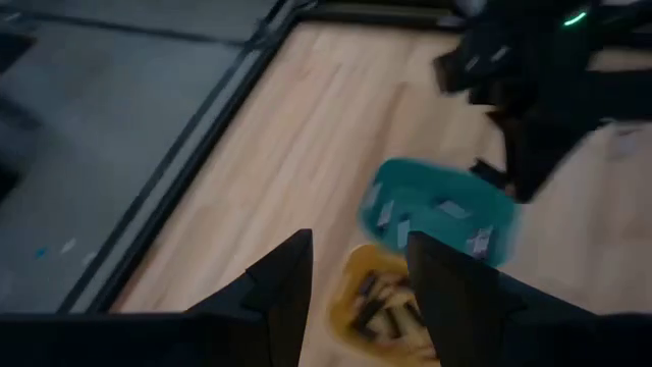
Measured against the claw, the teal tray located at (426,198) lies right.
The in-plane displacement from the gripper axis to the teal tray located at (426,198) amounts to 4.4 inches to the right and 3.9 inches down.
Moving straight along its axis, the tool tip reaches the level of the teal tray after 11.4 inches.
